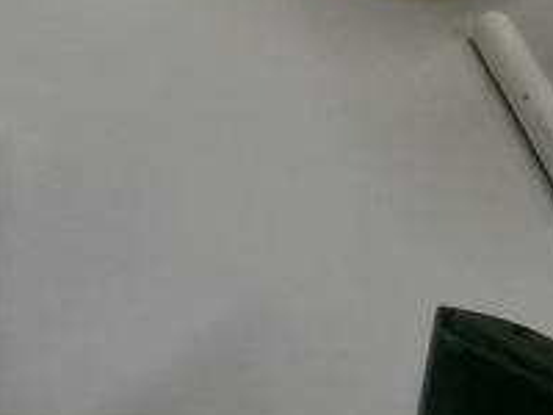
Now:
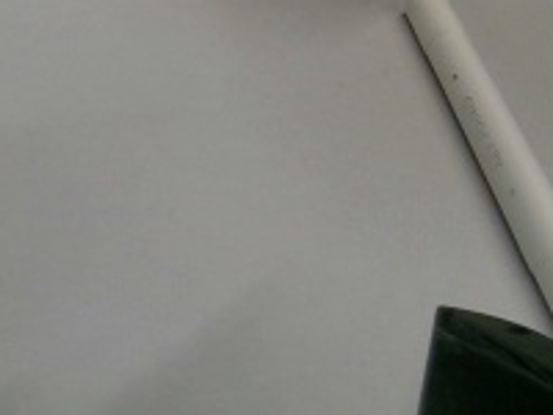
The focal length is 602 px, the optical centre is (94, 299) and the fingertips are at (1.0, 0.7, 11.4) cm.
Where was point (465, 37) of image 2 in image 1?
[535, 61]
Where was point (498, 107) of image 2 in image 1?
out of view
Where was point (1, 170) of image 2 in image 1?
[107, 157]
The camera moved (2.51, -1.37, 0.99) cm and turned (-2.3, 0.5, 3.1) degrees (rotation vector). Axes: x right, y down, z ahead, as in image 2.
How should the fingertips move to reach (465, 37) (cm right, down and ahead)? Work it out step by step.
Same point in image 1: (535, 61)
Lens distortion: small
With the camera's turn undone = (535, 61) rotated by (2.3, -0.5, -3.1) degrees = (520, 10)
Parallax in x = 520 - 465 = 55 px
Pixels from centre = 520 - 94 = 426 px
Depth = (focal length * move right - pixels from centre * move ahead) / parallax = (602 * 2.51 - 426 * 0.99) / 55 = (1511.02 - 421.74) / 55 = 1089.28 / 55 = 19.8 cm
Right of the camera = (x - centre x) * depth / focal length = (465 - 94) * 19.8 / 602 = 12.2 cm
Down from the camera = (y - centre y) * depth / focal length = (37 - 299) * 19.8 / 602 = -8.6 cm
Offset = (right, down, depth) - fingertips = (12.2, -8.6, 19.8) - (1.0, 0.7, 11.4) = (11.2, -9.3, 8.4) cm
Between the fingers? no
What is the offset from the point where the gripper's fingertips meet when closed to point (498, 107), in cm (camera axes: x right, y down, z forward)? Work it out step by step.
Same point in image 1: out of view, so can't triangulate
Estimated depth ≈ 18.0 cm
Right of the camera = (x - centre x) * depth / focal length = (498 - 94) * 18.0 / 602 = 12.1 cm
Down from the camera = (y - centre y) * depth / focal length = (107 - 299) * 18.0 / 602 = -5.7 cm
Offset = (right, down, depth) - fingertips = (12.1, -5.7, 18.0) - (1.0, 0.7, 11.4) = (11.1, -6.4, 6.6) cm
Between the fingers? no
